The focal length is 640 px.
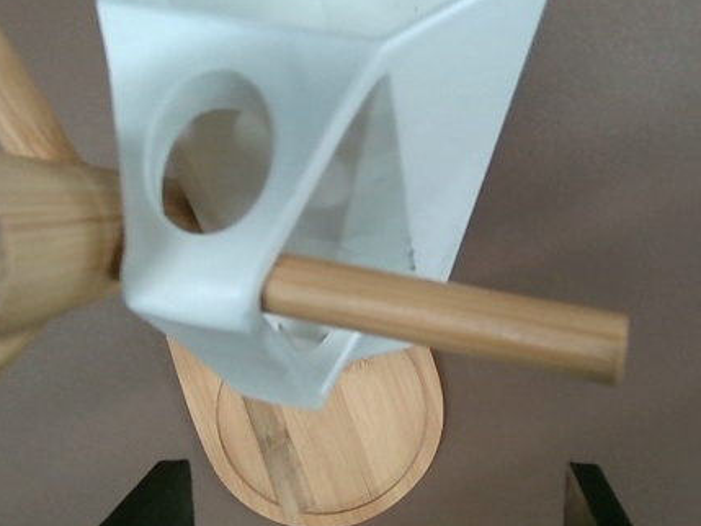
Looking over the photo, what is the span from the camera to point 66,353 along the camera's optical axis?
1.214 ft

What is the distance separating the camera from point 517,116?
0.36 m

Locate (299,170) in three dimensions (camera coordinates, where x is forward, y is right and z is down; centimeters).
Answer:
(9.6, -0.7, -1.4)

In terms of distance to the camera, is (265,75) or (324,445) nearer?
(265,75)

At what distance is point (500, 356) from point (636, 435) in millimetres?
348

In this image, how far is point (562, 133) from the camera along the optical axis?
361mm

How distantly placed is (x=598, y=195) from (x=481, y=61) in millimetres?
278

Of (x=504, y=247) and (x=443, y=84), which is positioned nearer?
(x=443, y=84)

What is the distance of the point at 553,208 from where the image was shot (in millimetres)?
365

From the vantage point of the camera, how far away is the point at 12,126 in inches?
4.32

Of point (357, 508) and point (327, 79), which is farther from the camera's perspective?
point (357, 508)

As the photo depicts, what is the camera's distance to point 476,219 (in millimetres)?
366

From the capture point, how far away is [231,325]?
0.09m

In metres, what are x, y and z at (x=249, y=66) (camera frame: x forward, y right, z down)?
(0.100, -0.015, -0.030)

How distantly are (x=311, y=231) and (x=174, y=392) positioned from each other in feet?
0.93

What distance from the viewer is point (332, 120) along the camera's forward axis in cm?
9.6

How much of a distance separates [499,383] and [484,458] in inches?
1.87

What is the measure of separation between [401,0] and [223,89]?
0.265 ft

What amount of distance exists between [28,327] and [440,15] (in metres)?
0.07

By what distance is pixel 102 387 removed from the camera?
372 mm

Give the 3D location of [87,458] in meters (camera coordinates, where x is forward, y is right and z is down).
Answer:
(0.376, -0.148, 0.111)
